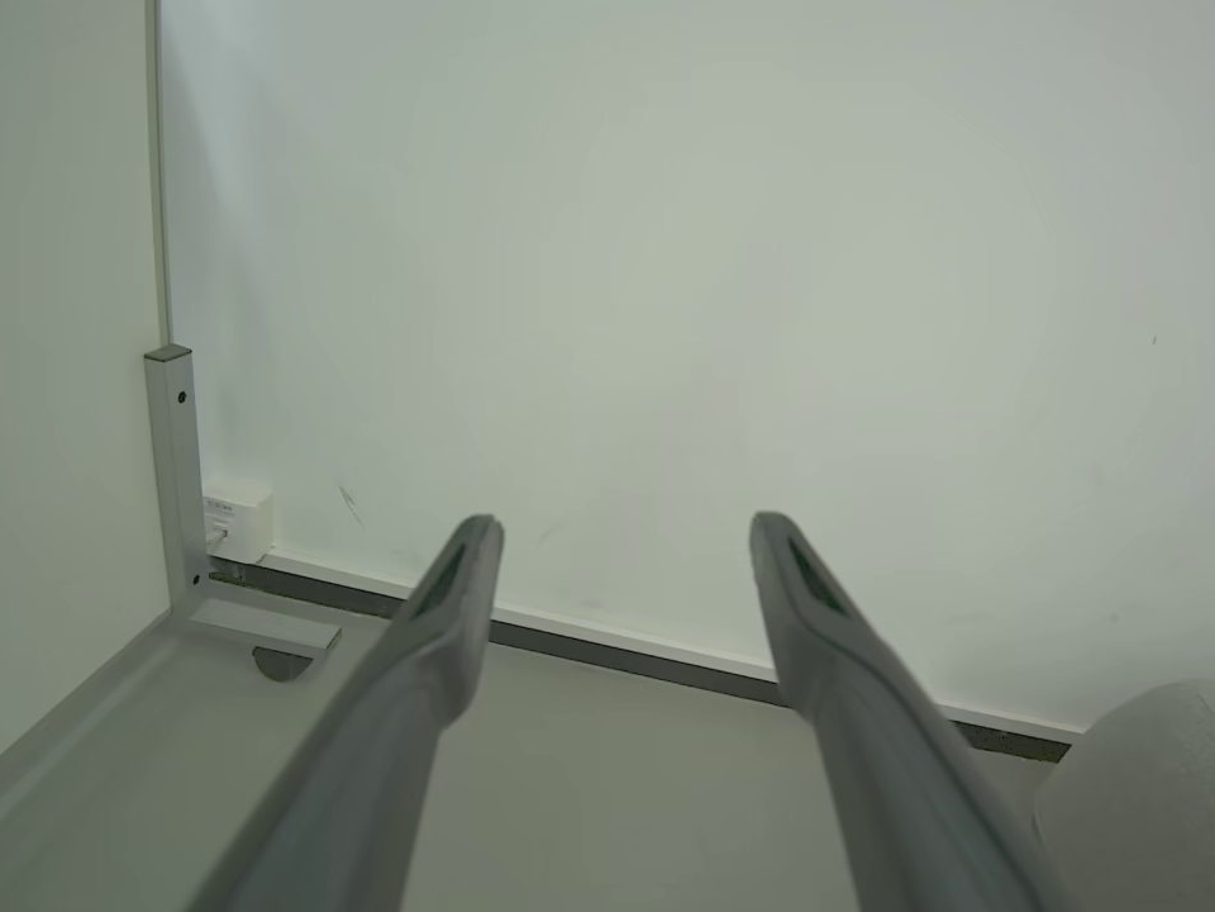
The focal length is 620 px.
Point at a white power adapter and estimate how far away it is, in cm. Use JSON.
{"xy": [236, 495], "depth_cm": 78.4}
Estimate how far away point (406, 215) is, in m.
0.666
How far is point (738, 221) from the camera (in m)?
0.643
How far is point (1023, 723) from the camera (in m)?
0.871
